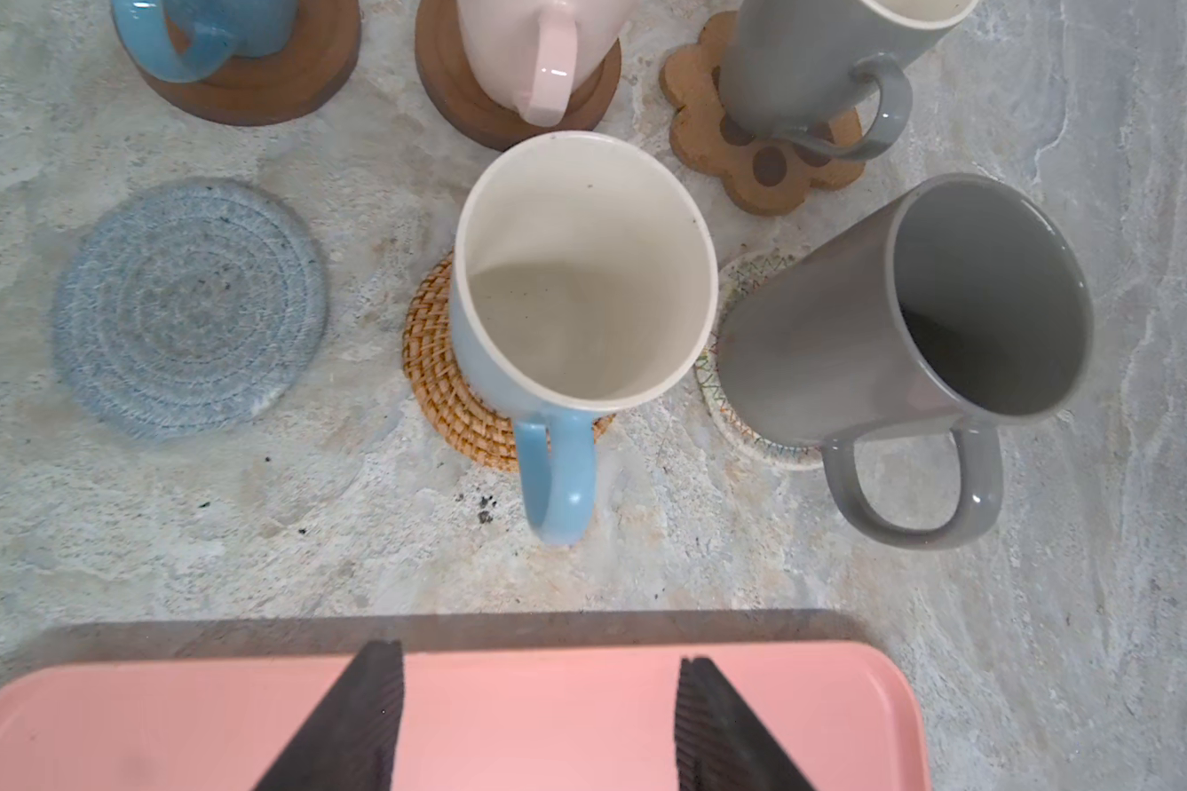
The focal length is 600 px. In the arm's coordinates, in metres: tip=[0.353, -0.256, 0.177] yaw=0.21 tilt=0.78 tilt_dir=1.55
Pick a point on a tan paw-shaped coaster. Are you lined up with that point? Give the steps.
Tan paw-shaped coaster: at (770, 171)
Spot straight below the gripper: (443, 578)
Error right in the image ≈ 0.172 m
Error up in the image ≈ 0.193 m
Image right, in the arm's axes = (cos(yaw), sin(yaw)) = (cos(0.21), sin(0.21)) = (0.978, 0.208)
Image up, in the arm's axes = (-sin(yaw), cos(yaw)) = (-0.208, 0.978)
Move = error right × image right + error up × image up = 0.172 × (0.978, 0.208) + 0.193 × (-0.208, 0.978) = (0.128, 0.225) m
Target = tip + move = (0.353, -0.256) + (0.128, 0.225) = (0.481, -0.031) m
Distance to move = √(0.128² + 0.225²) = 0.259 m
Lined up (within 0.02 m)? 0.259 ≥ 0.02, so no
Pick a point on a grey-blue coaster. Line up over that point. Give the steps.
Grey-blue coaster: at (189, 312)
Spot straight below the gripper: (443, 578)
Error right in the image ≈ -0.111 m
Error up in the image ≈ 0.102 m
Image right, in the arm's axes = (cos(yaw), sin(yaw)) = (cos(0.21), sin(0.21)) = (0.978, 0.208)
Image up, in the arm's axes = (-sin(yaw), cos(yaw)) = (-0.208, 0.978)
Move = error right × image right + error up × image up = -0.111 × (0.978, 0.208) + 0.102 × (-0.208, 0.978) = (-0.130, 0.077) m
Target = tip + move = (0.353, -0.256) + (-0.130, 0.077) = (0.223, -0.179) m
Distance to move = √((-0.130)² + 0.077²) = 0.151 m
Lined up already (within 0.02 m)? 0.151 ≥ 0.02, so no
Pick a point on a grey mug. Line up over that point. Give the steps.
Grey mug: at (894, 359)
Spot straight below the gripper: (443, 578)
Error right in the image ≈ 0.133 m
Error up in the image ≈ 0.067 m
Image right, in the arm's axes = (cos(yaw), sin(yaw)) = (cos(0.21), sin(0.21)) = (0.978, 0.208)
Image up, in the arm's axes = (-sin(yaw), cos(yaw)) = (-0.208, 0.978)
Move = error right × image right + error up × image up = 0.133 × (0.978, 0.208) + 0.067 × (-0.208, 0.978) = (0.116, 0.093) m
Target = tip + move = (0.353, -0.256) + (0.116, 0.093) = (0.469, -0.163) m
Distance to move = √(0.116² + 0.093²) = 0.149 m
Lined up already (within 0.02 m)? 0.149 ≥ 0.02, so no
